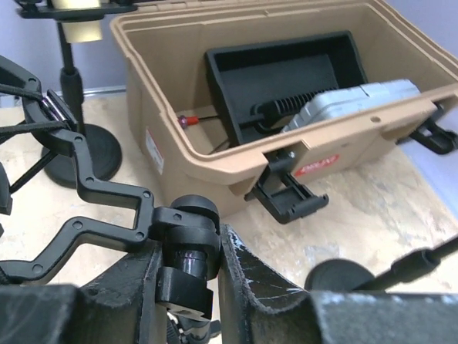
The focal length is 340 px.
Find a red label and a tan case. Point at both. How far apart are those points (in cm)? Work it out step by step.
Red label: pixel (326, 162), depth ≈ 46.8 cm
Tan case: pixel (167, 34), depth ≈ 42.0 cm
Difference across the image ≈ 26.9 cm
Depth difference = 46.8 - 42.0 = 4.8 cm
Distance = √(difference across the image² + depth difference²) = √(26.9² + 4.8²) = 27.3 cm
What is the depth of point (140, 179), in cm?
47.6
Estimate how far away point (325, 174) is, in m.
0.527
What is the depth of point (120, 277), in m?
0.090
